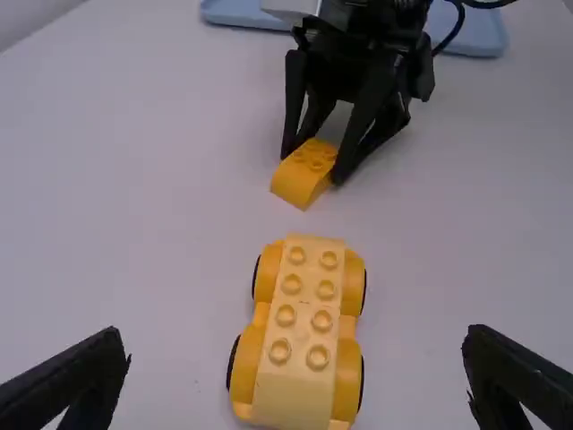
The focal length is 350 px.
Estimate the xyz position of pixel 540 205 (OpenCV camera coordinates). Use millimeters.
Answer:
(184, -10, 259)

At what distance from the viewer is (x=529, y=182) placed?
27.5cm

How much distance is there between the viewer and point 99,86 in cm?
34.5

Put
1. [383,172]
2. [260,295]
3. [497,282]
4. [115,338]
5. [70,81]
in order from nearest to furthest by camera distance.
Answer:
[115,338]
[260,295]
[497,282]
[383,172]
[70,81]

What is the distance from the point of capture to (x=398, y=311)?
0.203 metres

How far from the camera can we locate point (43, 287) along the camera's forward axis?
0.675 ft

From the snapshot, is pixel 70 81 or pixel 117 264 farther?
pixel 70 81

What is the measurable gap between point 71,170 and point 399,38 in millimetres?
258

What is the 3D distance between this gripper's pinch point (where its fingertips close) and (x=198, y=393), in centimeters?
10.5

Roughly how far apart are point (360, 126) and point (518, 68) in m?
0.283

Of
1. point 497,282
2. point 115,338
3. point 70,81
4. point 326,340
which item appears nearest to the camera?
point 115,338

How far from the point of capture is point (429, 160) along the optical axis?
0.287 m

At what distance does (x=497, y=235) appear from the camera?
241mm

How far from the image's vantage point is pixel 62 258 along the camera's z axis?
218 mm

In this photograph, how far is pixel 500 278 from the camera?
0.219 meters

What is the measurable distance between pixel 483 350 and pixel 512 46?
0.477m

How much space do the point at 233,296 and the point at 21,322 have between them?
0.116 meters

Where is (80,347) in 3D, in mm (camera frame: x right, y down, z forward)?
(-48, 29, 78)

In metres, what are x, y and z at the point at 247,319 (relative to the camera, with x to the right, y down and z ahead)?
(-0.026, 0.057, 0.197)

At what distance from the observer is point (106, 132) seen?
30.0 centimetres

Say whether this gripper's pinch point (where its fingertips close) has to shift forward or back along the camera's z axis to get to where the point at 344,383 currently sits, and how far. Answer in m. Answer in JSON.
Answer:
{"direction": "forward", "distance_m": 0.048}

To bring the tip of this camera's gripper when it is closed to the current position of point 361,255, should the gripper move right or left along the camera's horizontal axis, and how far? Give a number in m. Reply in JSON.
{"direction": "right", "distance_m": 0.043}

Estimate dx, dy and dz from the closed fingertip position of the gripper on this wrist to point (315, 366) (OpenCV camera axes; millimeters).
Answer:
(8, 25, 45)

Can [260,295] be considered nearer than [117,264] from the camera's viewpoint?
Yes

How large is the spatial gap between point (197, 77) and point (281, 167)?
178mm

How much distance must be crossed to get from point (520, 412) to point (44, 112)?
1.293ft
